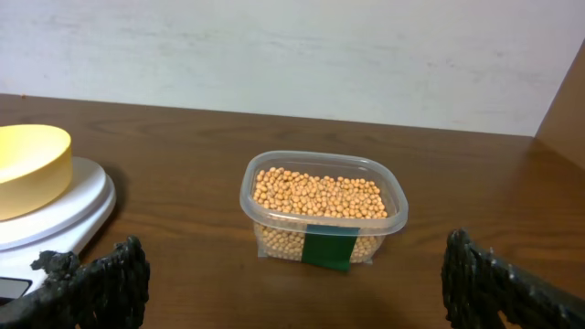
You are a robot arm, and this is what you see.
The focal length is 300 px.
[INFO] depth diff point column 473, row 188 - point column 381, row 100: -142 millimeters
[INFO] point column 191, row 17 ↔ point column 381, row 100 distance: 387 millimeters
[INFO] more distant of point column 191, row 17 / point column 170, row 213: point column 191, row 17
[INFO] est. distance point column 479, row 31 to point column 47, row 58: 793 millimeters
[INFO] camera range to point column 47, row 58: 540 millimeters
